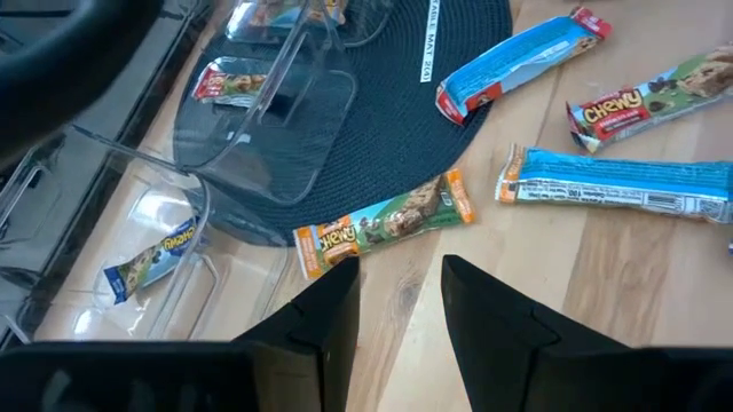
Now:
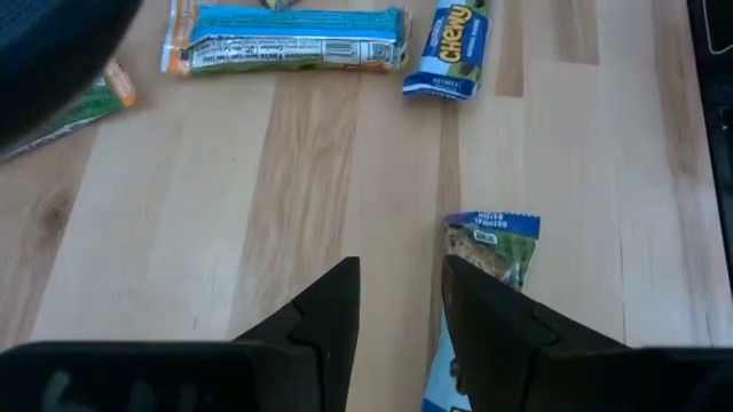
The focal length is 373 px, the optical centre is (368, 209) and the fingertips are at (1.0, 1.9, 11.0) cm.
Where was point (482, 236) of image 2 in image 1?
out of view
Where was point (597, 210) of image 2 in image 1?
out of view
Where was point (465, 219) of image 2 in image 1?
out of view
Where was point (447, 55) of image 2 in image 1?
out of view
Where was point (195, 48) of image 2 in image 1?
[521, 184]
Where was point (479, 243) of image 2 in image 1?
out of view
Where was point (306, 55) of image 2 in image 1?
[626, 203]
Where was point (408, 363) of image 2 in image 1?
out of view
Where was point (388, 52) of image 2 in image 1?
[717, 209]
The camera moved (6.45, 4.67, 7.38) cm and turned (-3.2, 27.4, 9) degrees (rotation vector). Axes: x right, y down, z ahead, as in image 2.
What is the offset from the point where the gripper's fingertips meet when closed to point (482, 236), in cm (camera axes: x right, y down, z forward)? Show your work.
In image 1: out of view, so can't triangulate
Estimated depth ≈ 16.6 cm
Right of the camera = (x - centre x) · depth / focal length = (482 - 368) · 16.6 / 373 = 5.1 cm
Down from the camera = (y - centre y) · depth / focal length = (236 - 209) · 16.6 / 373 = 1.2 cm
From the fingertips = (right, down, depth) - fingertips = (5.1, 1.2, 16.6) - (1.0, 1.9, 11.0) = (4.1, -0.7, 5.6) cm
Between the fingers? no
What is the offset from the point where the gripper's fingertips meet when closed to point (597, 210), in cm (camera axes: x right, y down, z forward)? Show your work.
In image 1: out of view, so can't triangulate
Estimated depth ≈ 18.5 cm
Right of the camera ≈ 11.5 cm
Down from the camera ≈ 0.0 cm
From the fingertips = (right, down, depth) - fingertips = (11.5, 0.0, 18.5) - (1.0, 1.9, 11.0) = (10.5, -1.9, 7.5) cm
Between the fingers? no
